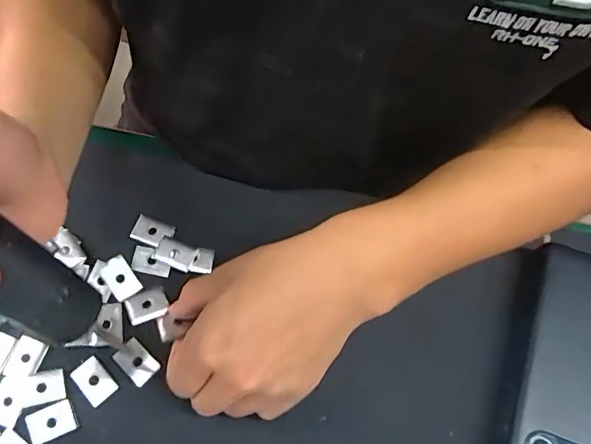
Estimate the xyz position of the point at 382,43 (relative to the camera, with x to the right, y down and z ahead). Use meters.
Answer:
(0.037, -0.080, 0.235)

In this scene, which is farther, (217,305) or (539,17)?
(217,305)

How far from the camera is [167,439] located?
301mm

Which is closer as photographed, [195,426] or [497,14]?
[497,14]

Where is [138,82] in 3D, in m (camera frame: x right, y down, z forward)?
(-0.109, -0.094, 0.329)

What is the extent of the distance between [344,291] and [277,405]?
80mm

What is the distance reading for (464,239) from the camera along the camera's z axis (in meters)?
0.29

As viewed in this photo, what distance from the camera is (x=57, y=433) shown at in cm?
28.9

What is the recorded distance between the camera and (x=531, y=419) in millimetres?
320

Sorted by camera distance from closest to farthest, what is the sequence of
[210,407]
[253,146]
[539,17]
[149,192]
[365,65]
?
[539,17], [365,65], [210,407], [253,146], [149,192]

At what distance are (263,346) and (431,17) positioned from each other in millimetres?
171

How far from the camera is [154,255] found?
0.34 meters

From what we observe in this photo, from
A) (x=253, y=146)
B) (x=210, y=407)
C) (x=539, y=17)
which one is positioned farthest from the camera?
(x=253, y=146)

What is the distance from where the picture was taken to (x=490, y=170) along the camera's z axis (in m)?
0.29

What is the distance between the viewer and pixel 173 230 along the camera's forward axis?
0.35m

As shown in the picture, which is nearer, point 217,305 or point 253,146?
point 217,305

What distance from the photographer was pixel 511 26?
21.2cm

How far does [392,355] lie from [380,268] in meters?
0.11

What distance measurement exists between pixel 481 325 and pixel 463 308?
0.052ft

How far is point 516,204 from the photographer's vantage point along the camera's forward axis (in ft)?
0.97

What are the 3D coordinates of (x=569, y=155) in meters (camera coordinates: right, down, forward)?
(0.146, -0.035, 0.295)

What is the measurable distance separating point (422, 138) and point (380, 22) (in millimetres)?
89

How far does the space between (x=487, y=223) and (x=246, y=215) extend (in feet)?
0.52
